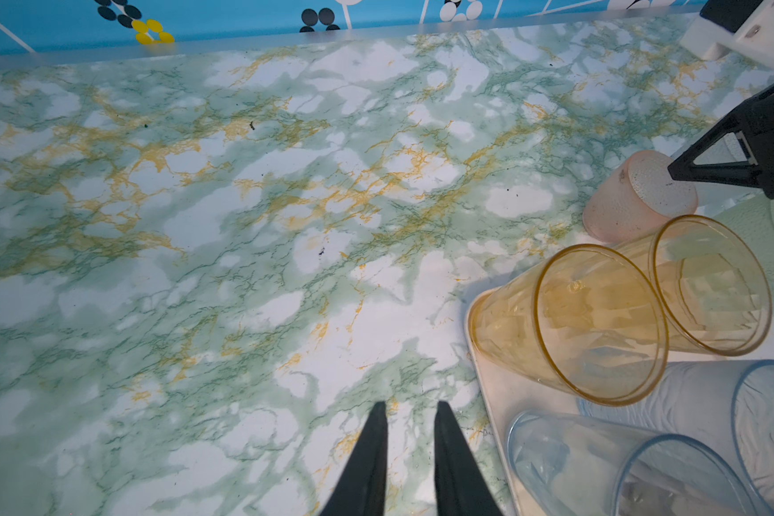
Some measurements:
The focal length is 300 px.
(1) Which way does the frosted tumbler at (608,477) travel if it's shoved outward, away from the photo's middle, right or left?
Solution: right
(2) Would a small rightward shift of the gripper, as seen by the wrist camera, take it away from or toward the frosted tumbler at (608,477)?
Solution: toward
